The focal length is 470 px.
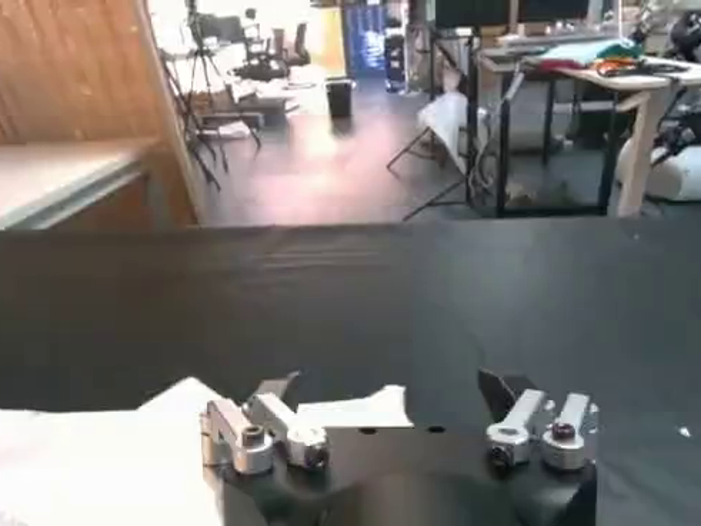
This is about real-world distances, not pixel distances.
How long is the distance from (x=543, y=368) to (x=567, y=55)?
1768mm

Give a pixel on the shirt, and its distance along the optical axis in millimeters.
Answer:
[353, 409], 321 millimeters

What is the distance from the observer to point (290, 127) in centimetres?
513.2

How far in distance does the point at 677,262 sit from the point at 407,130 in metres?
4.346

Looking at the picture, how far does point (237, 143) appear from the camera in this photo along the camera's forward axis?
472.1cm

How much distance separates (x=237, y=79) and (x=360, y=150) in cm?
239.8

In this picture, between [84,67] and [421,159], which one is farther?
[421,159]

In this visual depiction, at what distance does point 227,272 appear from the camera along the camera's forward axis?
1.715 feet

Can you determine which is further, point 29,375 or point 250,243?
point 250,243

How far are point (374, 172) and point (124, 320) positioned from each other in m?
3.218

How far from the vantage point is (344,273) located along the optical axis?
495 millimetres

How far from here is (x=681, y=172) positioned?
2326 mm

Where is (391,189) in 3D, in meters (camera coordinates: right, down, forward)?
(0.288, -0.504, 3.205)

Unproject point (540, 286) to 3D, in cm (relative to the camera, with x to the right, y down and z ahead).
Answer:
(18.0, 2.2, 43.3)

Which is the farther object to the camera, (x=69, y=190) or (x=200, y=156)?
(x=200, y=156)

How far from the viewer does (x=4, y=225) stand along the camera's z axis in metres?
0.784

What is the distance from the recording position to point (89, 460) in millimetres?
292

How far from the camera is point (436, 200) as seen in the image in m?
2.846
